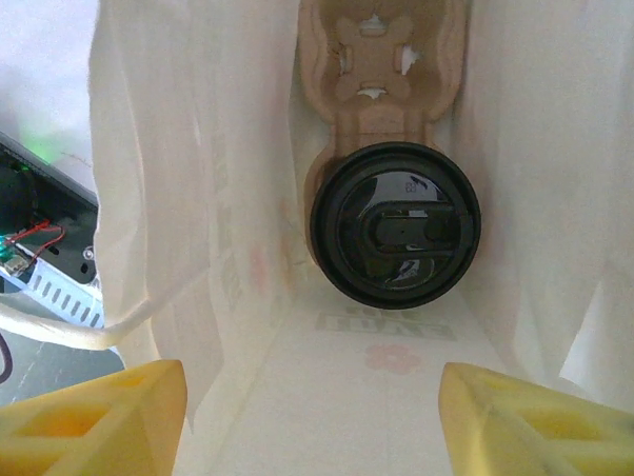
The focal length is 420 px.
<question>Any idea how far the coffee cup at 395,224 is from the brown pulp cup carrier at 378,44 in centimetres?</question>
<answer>17.0cm.</answer>
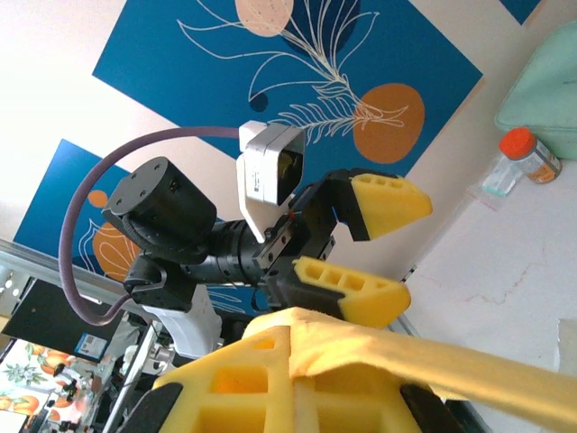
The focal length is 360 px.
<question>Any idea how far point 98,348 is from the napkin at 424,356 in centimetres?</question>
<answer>95.8cm.</answer>
